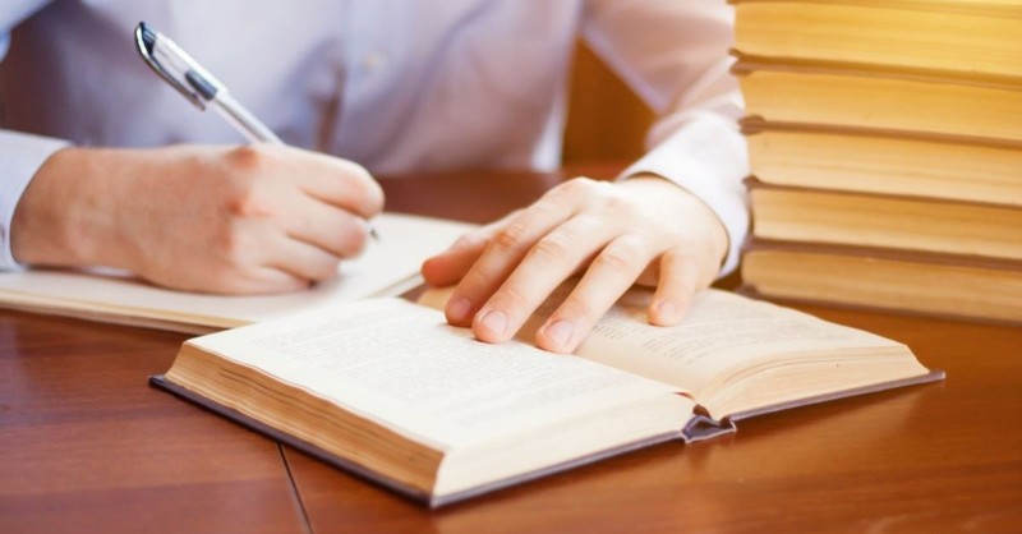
What is the real-world size of the open book's dark cover seen at column 686, row 434 at its longest?
Options: 26.6 centimetres | 13.3 centimetres
Answer:
26.6 centimetres
Kindly provide the distance between the open book's dark cover seen at column 686, row 434 and the pen seen at column 199, row 86.
Options: 151.1 centimetres | 29.2 centimetres | 50.5 centimetres | 87.4 centimetres
Answer:
29.2 centimetres
What would a ruler say the pen seen at column 199, row 86 is, lengthwise?
Options: 26.3 centimetres | 7.3 centimetres | 13.8 centimetres | 3.8 centimetres
Answer:
13.8 centimetres
What's the physical length of the open book seen at column 516, row 391?
Options: 43.2 centimetres | 26.5 centimetres
Answer:
26.5 centimetres
